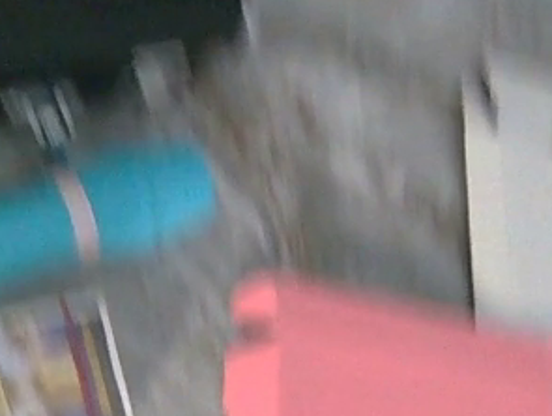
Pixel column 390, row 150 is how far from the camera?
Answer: It's about 45.6 cm away.
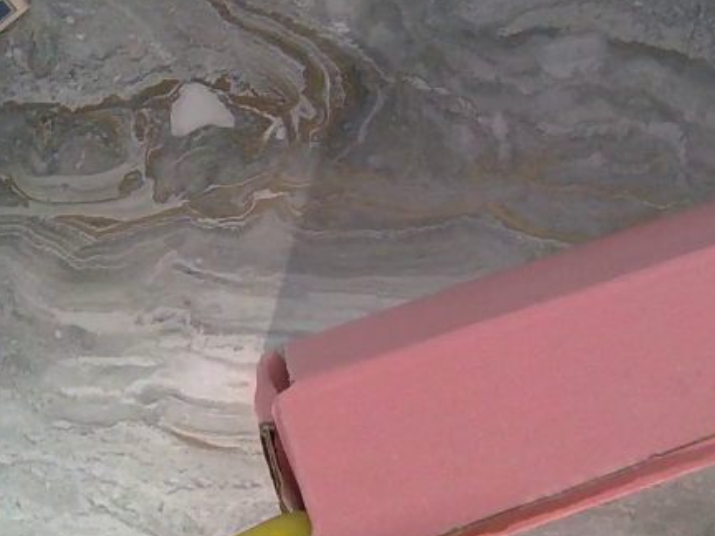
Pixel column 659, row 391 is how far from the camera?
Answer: It's about 9.2 cm away.
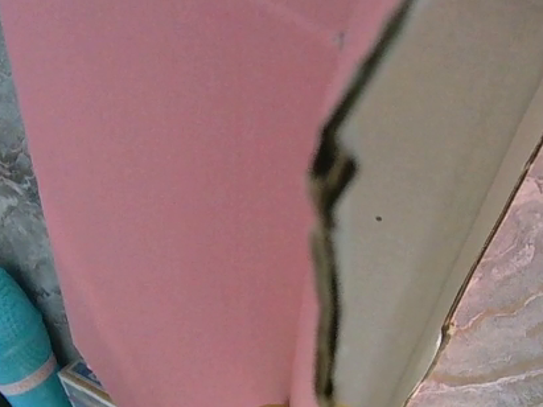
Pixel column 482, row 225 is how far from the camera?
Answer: It's about 11.8 cm away.
